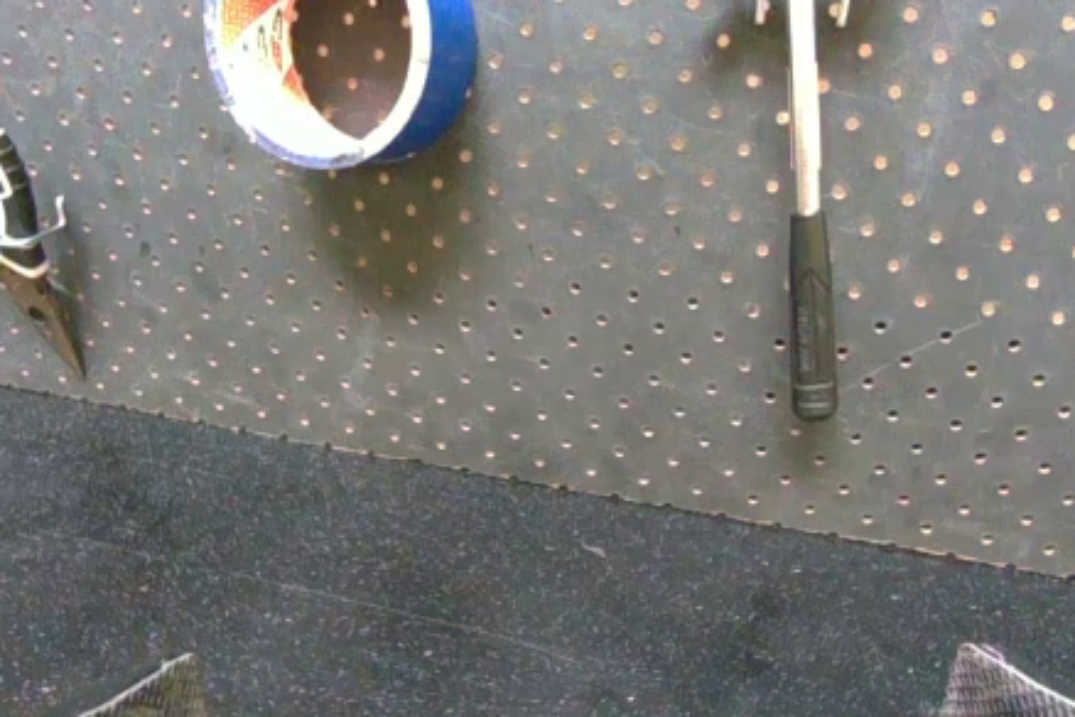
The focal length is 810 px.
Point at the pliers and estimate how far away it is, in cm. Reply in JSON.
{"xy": [1, 239], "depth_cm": 38.1}
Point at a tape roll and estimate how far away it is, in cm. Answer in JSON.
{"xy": [263, 72], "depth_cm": 32.0}
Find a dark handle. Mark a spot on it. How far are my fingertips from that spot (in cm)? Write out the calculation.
Where the fingertips would meet: at (579, 662), depth ≈ 9.9 cm
Dark handle: at (813, 362), depth ≈ 32.4 cm
Forward = object depth - fingertip depth = 32.4 - 9.9 = 22.5 cm
Right of the fingertips ≈ 9.5 cm
Down from the fingertips ≈ -5.2 cm
Distance = sqrt(forward^2 + right^2 + down^2) = sqrt(22.5^2 + 9.5^2 + (-5.2)^2) = 25.0 cm
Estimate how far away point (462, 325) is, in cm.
37.8
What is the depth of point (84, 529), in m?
0.36
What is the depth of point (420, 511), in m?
0.38
